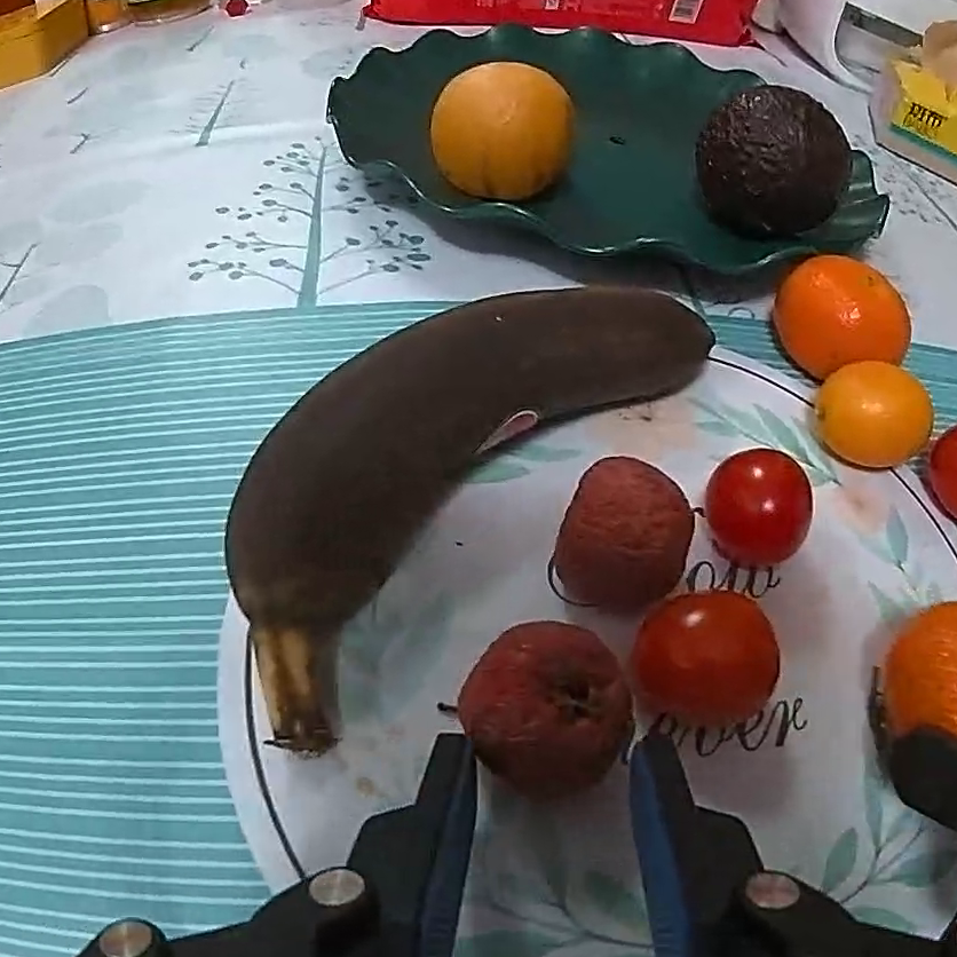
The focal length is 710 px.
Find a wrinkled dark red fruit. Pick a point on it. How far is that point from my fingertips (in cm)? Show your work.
Where the fingertips would meet: at (540, 763), depth: about 13.1 cm
Wrinkled dark red fruit: at (543, 705), depth: about 11.7 cm
Forward = object depth - fingertip depth = 11.7 - 13.1 = -1.4 cm
Right of the fingertips: about 0.0 cm
Down from the fingertips: about -1.4 cm
Distance = sqrt(forward^2 + right^2 + down^2) = sqrt((-1.4)^2 + 0.0^2 + (-1.4)^2) = 2.0 cm
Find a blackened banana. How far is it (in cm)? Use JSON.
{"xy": [339, 489], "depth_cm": 13.5}
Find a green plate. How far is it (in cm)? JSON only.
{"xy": [625, 194], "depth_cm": 24.5}
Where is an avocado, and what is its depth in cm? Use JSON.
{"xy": [772, 152], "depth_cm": 20.4}
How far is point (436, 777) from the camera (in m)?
0.104
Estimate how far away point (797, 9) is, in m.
0.407
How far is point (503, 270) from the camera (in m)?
0.216
